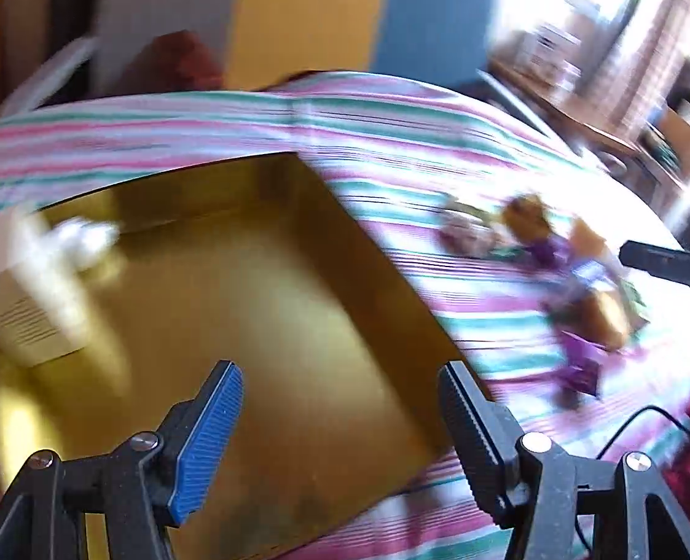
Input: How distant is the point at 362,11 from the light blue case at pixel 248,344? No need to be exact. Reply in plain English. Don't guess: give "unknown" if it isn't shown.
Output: unknown
